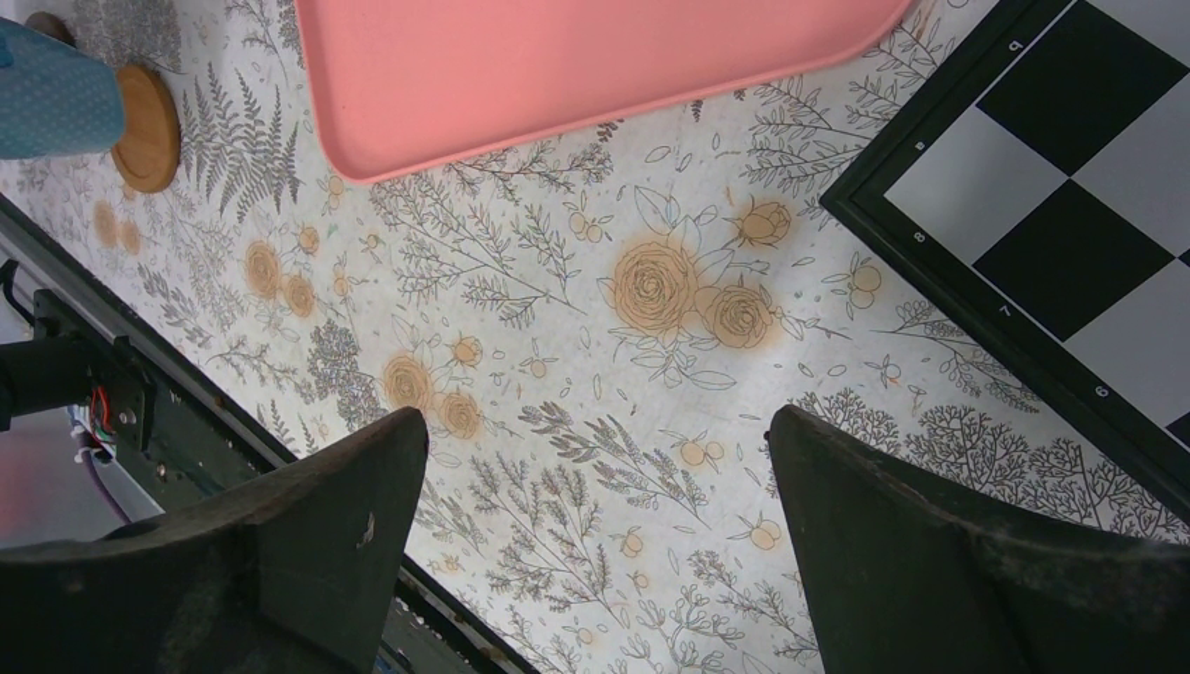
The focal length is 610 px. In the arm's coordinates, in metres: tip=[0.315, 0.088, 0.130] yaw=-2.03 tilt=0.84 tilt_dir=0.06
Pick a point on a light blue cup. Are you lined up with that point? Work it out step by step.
Light blue cup: at (38, 111)
Going straight down, the gripper lands at: (744, 341)
Error right in the image ≈ -0.387 m
Error up in the image ≈ 0.120 m
Image right, in the arm's axes = (cos(yaw), sin(yaw)) = (cos(-2.03), sin(-2.03)) = (-0.443, -0.896)
Image up, in the arm's axes = (-sin(yaw), cos(yaw)) = (0.896, -0.443)
Move = error right × image right + error up × image up = -0.387 × (-0.443, -0.896) + 0.120 × (0.896, -0.443) = (0.279, 0.294) m
New position = tip + move = (0.315, 0.088) + (0.279, 0.294) = (0.594, 0.382) m
Length of the move = √(0.279² + 0.294²) = 0.405 m
Lined up (within 0.02 m)? 0.405 ≥ 0.02, so no
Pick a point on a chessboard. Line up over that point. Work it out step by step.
Chessboard: at (1013, 190)
Going straight down, the gripper lands at: (744, 341)
Error right in the image ≈ 0.090 m
Error up in the image ≈ 0.057 m
Image right, in the arm's axes = (cos(yaw), sin(yaw)) = (cos(-2.03), sin(-2.03)) = (-0.443, -0.896)
Image up, in the arm's axes = (-sin(yaw), cos(yaw)) = (0.896, -0.443)
Move = error right × image right + error up × image up = 0.090 × (-0.443, -0.896) + 0.057 × (0.896, -0.443) = (0.011, -0.106) m
New position = tip + move = (0.315, 0.088) + (0.011, -0.106) = (0.326, -0.018) m
Length of the move = √(0.011² + (-0.106)²) = 0.107 m
Lined up to begin with (within 0.02 m)? 0.107 ≥ 0.02, so no
